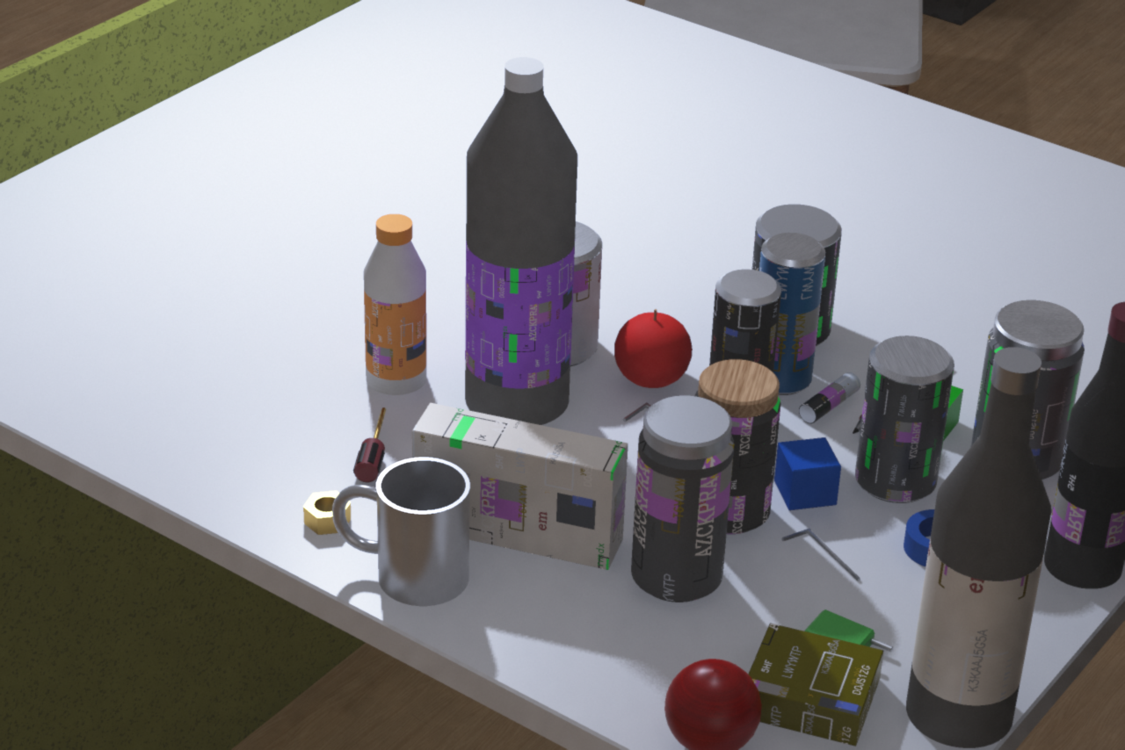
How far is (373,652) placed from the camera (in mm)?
3095

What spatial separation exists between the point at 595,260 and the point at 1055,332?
387 millimetres

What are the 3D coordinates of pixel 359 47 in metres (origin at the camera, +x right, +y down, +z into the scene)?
(-0.218, -0.352, 2.505)

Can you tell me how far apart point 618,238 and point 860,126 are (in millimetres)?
347

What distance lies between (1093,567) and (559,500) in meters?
0.408

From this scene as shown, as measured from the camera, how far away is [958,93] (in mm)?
4486

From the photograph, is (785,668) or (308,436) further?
(308,436)

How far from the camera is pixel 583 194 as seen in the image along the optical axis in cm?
225.7

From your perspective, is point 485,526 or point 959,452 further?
point 959,452

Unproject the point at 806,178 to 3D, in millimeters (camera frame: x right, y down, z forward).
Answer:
(240, -193, 2295)

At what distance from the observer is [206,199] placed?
2228 millimetres

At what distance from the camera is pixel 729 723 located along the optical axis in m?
1.575

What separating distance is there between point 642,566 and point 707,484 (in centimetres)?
9.6

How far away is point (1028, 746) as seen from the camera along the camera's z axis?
2.979 metres

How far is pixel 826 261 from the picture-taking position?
199.2cm

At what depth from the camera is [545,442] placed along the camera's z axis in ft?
5.762

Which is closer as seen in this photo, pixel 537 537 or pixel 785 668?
pixel 785 668
